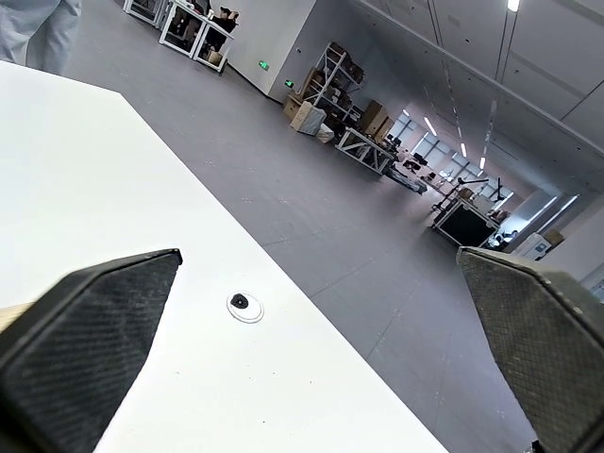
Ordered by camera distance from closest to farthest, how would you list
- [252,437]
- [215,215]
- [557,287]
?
[557,287], [252,437], [215,215]

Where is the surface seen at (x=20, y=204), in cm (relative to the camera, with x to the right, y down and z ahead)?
(-36.9, -4.6, 35.8)

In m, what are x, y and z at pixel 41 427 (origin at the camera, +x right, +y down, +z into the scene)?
(-0.046, 0.032, 0.047)

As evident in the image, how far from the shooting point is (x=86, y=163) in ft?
1.590

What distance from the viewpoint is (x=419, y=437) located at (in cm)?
43.7

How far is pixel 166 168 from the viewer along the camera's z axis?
618mm

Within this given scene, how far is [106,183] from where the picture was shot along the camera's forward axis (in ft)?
1.560

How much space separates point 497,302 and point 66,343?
0.100m

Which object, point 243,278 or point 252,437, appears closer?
point 252,437

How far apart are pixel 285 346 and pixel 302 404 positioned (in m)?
0.082

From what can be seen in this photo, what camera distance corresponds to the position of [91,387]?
0.194 feet

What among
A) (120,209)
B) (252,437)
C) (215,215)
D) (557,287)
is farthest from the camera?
(215,215)

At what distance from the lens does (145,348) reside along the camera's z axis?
0.078 metres

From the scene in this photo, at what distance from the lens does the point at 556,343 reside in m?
0.060

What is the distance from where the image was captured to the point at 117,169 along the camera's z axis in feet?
1.710

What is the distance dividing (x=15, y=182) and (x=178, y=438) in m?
0.392

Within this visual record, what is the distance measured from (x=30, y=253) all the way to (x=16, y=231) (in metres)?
0.037

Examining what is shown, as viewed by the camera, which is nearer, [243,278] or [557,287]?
[557,287]

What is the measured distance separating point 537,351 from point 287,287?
487mm

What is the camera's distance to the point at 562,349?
58 millimetres

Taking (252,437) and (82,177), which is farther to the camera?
(82,177)

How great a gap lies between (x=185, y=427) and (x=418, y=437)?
0.345m

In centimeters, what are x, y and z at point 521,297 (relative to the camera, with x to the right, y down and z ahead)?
(5.1, 1.4, 7.0)
